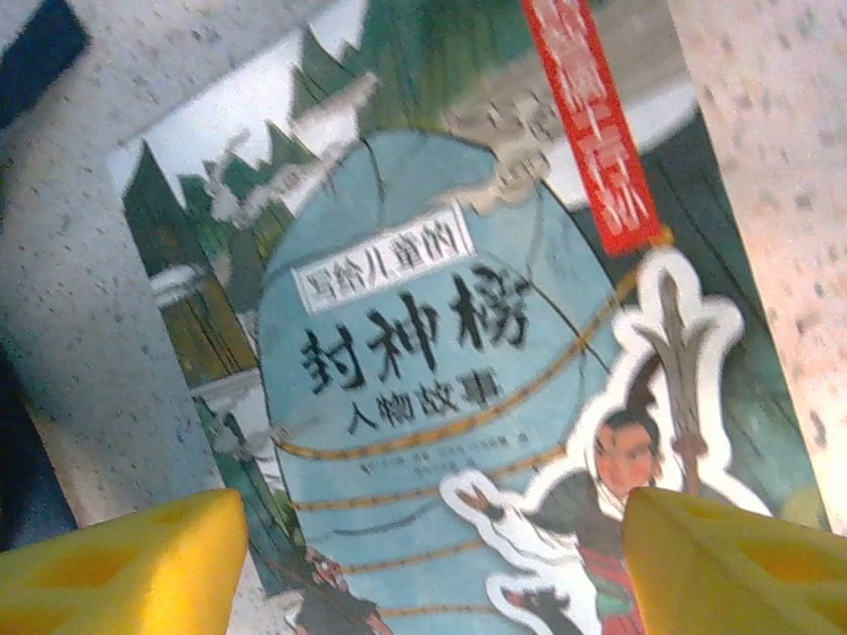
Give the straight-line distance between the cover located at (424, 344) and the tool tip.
Measured from the fingertips, the cover located at (424, 344) is 6 centimeters away.
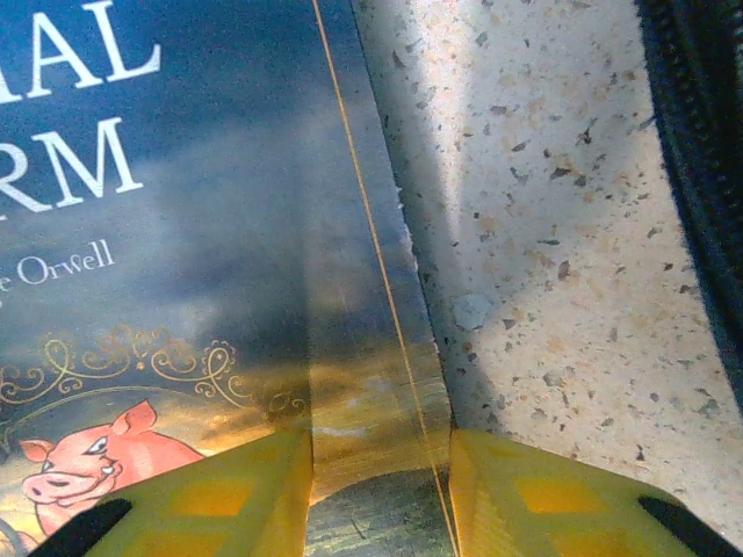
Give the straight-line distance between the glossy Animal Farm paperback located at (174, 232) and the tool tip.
Measured from the fingertips, the glossy Animal Farm paperback located at (174, 232) is 6 centimeters away.
